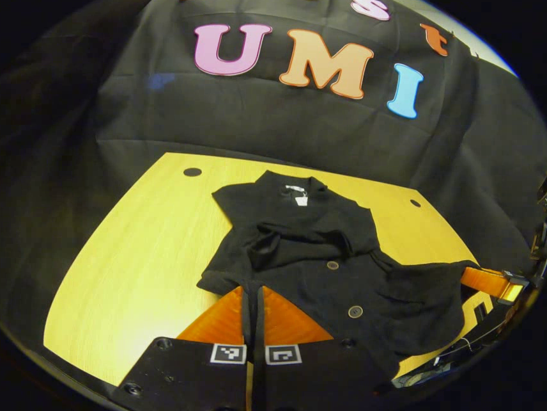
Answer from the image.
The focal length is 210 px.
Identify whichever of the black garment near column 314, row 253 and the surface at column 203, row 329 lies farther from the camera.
The black garment near column 314, row 253.
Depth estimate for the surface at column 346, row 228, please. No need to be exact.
40cm.
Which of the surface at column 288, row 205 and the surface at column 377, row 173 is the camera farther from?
The surface at column 377, row 173.
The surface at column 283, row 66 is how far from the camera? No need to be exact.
58cm.
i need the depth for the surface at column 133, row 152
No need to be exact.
71cm.
